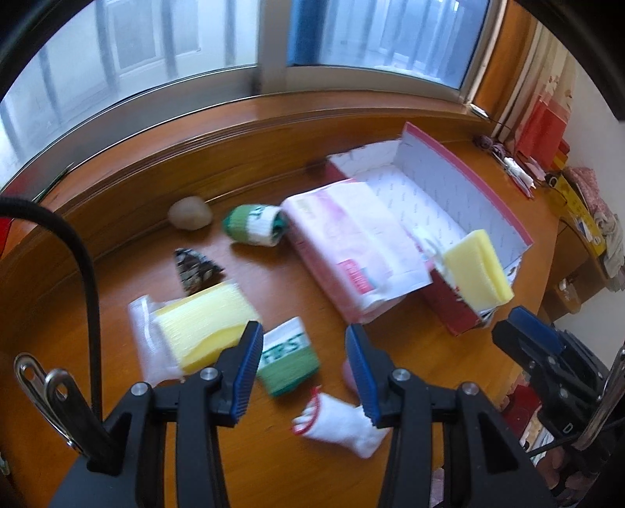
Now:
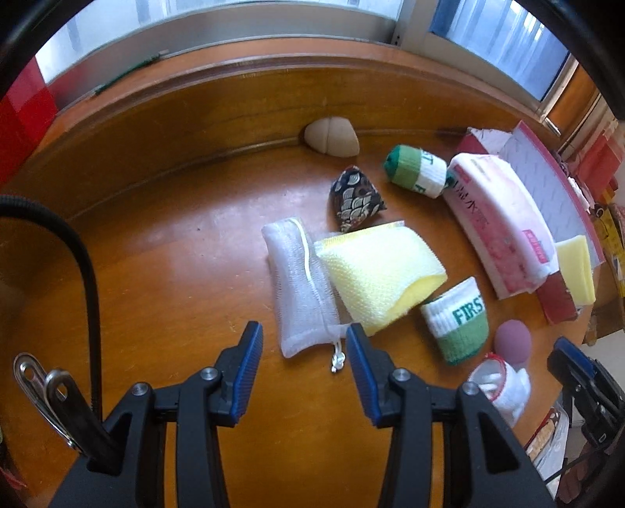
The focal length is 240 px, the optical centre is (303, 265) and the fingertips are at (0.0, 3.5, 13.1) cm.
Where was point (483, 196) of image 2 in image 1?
[305, 236]
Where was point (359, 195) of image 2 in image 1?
[187, 269]
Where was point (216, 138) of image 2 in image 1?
[112, 234]
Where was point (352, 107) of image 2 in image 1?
[208, 179]
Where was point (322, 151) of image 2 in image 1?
[181, 228]
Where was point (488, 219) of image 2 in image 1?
[314, 257]
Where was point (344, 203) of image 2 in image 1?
[180, 277]
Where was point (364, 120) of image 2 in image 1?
[221, 186]
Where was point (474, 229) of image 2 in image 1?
[313, 267]
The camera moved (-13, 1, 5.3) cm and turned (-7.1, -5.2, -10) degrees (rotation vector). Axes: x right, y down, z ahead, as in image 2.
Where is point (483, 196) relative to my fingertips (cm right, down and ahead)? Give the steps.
Match in image 1: (305, 236)
Lens distortion: too large to triangulate
Depth: about 16.0 cm
Right of the camera: about 15.8 cm
Down from the camera: about -6.1 cm
From the fingertips = (right, down, depth) - fingertips = (15.8, -6.1, 16.0) - (0.0, 3.5, 13.1) = (15.8, -9.6, 2.9) cm
Would the fingertips close on that exact spot? no
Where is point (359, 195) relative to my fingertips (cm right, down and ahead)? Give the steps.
Match in image 1: (187, 269)
Lens distortion: too large to triangulate
Depth: about 16.8 cm
Right of the camera: about 4.1 cm
Down from the camera: about -5.1 cm
From the fingertips = (right, down, depth) - fingertips = (4.1, -5.1, 16.8) - (0.0, 3.5, 13.1) = (4.1, -8.6, 3.7) cm
Would the fingertips close on that exact spot? no
